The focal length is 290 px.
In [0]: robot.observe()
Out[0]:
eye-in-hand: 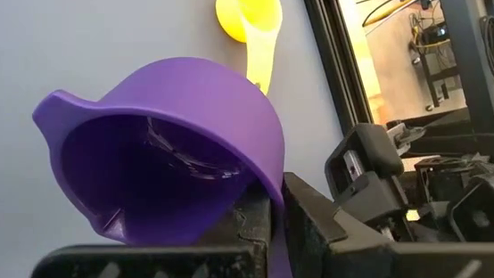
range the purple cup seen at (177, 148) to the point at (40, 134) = 120 millimetres
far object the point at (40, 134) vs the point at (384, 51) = the point at (384, 51)
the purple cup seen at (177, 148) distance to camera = 137 millimetres
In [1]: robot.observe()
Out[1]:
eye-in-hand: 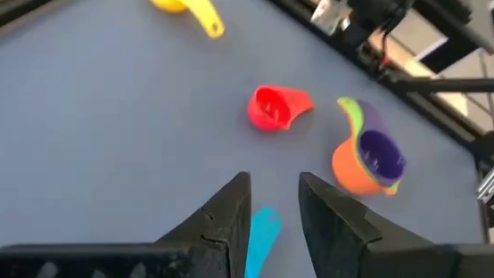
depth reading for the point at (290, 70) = 471 millimetres
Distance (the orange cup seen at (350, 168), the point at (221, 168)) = 169 millimetres
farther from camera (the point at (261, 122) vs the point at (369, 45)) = the point at (369, 45)
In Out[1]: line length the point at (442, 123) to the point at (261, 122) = 426 millimetres
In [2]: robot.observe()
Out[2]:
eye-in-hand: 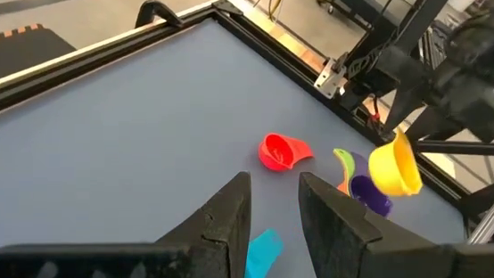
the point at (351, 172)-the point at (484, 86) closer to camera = the point at (484, 86)
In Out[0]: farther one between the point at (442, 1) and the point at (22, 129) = the point at (442, 1)
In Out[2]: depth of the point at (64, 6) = 1733 millimetres
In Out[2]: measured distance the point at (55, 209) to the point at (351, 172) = 398 millimetres
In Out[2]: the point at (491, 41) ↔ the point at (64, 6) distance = 2101 millimetres
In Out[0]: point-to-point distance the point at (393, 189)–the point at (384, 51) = 3014 millimetres
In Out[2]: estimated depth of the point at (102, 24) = 1786 millimetres
